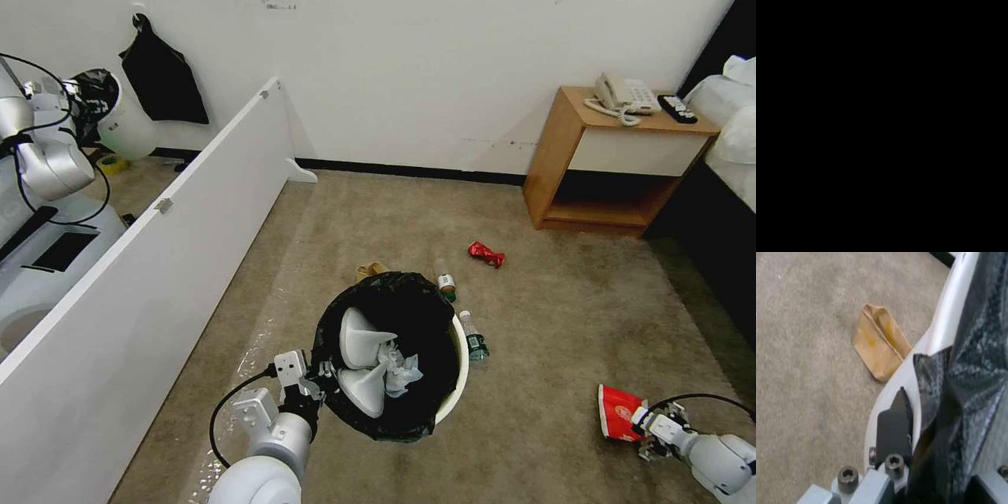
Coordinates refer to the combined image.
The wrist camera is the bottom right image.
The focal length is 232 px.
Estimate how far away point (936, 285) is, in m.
1.021
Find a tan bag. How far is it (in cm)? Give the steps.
Location: (878, 347)
Edge pixels: (858, 354), (900, 328)
Apparent span = sqrt((900 - 858)^2 + (354 - 328)^2) = 49 px
Physical span: about 12.6 cm
Distance from the camera = focal length * physical span / apparent span = 232 * 12.6 / 49 = 59.7 cm
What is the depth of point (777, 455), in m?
0.416
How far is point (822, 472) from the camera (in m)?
0.439
